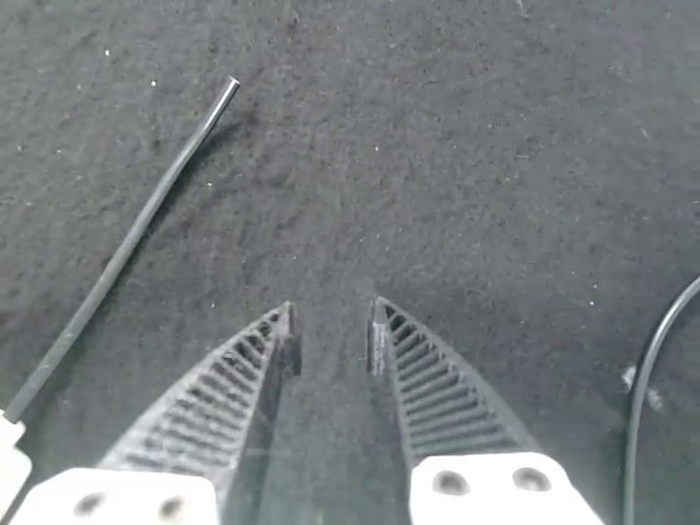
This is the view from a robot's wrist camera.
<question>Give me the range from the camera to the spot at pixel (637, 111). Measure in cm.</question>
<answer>It's 16.8 centimeters away.</answer>
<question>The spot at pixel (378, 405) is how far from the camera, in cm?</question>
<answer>It's roughly 15.4 centimeters from the lens.</answer>
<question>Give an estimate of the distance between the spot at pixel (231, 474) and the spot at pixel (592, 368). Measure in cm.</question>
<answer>Just about 11.8 centimeters.</answer>
